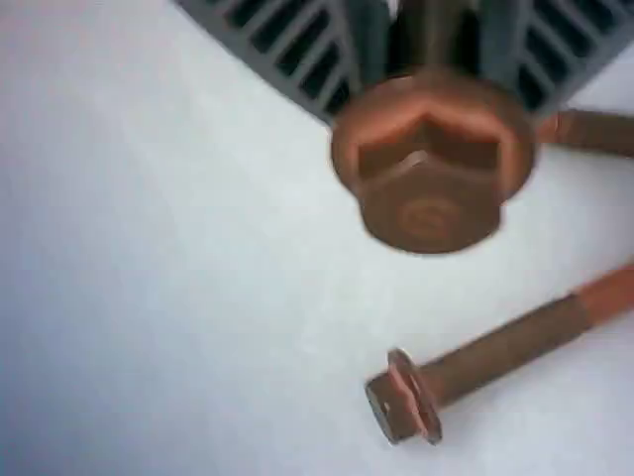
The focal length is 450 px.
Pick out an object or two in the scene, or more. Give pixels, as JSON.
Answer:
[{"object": "copper bolt", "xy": [431, 169]}]

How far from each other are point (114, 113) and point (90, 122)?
1.3 centimetres

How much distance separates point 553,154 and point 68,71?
228 millimetres

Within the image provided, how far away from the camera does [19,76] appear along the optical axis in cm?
21.3

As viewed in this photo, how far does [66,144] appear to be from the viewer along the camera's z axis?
0.222 meters

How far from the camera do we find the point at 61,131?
220 millimetres

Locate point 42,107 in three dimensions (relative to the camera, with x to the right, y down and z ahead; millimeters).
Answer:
(-127, -60, 217)

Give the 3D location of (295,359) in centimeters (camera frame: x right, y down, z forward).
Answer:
(-0.6, 6.9, 24.6)

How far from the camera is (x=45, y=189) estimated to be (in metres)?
0.229

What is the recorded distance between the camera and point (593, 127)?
0.647ft

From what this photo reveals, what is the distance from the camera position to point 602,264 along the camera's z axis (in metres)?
0.219

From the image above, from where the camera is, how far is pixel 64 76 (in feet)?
0.697

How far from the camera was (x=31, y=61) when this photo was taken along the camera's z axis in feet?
0.692
